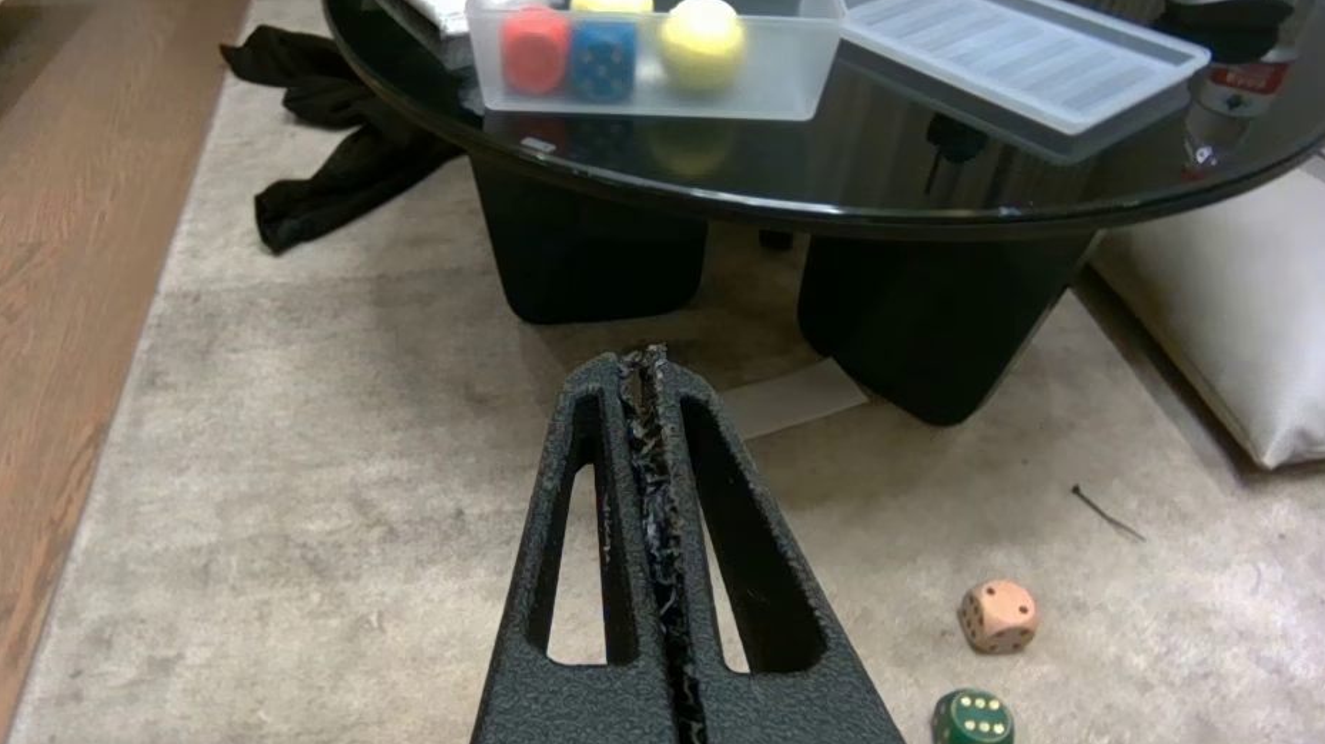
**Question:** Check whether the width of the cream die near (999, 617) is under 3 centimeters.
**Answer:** no

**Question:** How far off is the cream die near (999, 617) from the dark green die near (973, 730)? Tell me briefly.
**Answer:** About 12.1 centimeters apart.

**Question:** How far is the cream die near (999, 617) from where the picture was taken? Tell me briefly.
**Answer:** 79.3 centimeters.

